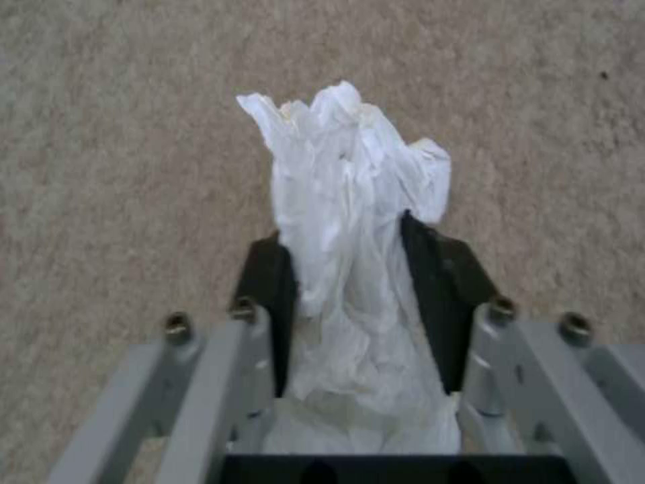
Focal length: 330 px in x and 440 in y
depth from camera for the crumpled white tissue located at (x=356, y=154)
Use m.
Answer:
Roughly 0.118 m.
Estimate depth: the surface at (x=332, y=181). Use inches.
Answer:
I'd say 4.5 in.
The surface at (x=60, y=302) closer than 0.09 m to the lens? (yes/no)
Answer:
No
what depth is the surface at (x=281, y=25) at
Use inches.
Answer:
The surface at (x=281, y=25) sits about 6.2 in away.
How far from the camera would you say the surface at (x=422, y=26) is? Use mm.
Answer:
Around 152 mm.
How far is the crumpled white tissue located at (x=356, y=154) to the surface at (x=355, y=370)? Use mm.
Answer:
Just about 56 mm.
